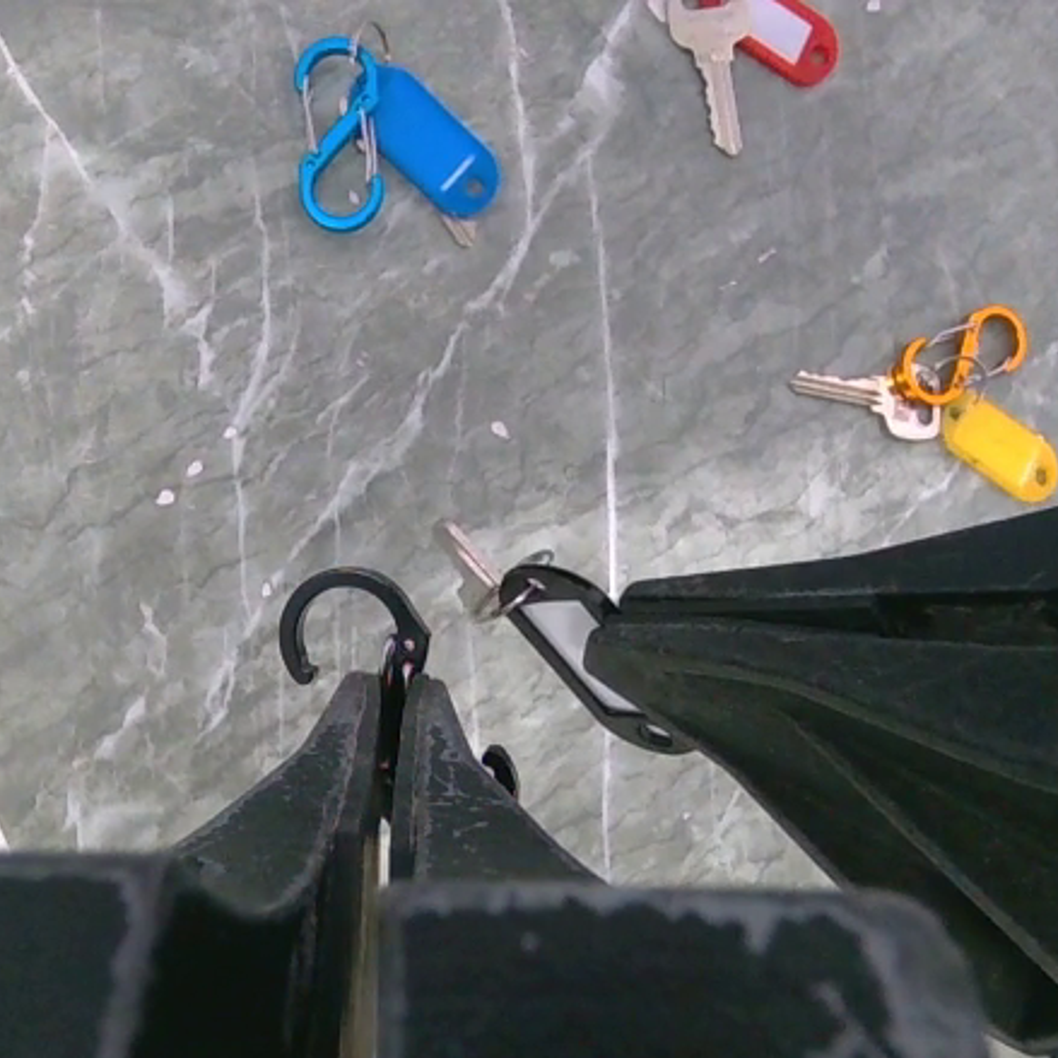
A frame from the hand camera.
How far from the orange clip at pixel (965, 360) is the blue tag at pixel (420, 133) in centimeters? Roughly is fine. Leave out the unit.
19
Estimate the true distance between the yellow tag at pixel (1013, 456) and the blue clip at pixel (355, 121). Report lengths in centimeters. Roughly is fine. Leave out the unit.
23
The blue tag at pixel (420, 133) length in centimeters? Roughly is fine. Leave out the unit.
4
